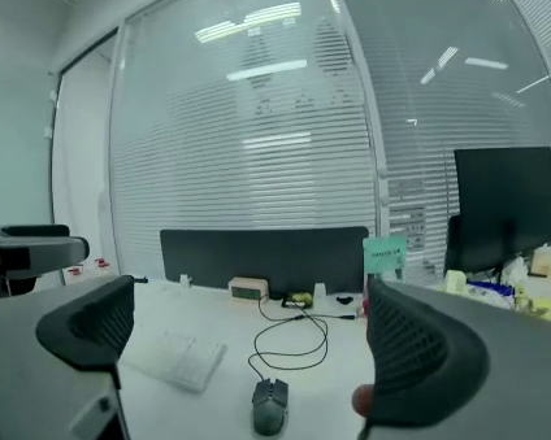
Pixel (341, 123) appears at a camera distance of 67.8 centimetres.
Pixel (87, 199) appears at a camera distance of 99.4 centimetres.
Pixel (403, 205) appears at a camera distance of 68.0 centimetres.
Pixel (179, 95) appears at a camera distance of 74.4 centimetres.
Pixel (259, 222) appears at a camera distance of 77.2 centimetres.
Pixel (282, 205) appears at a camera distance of 75.1 centimetres.
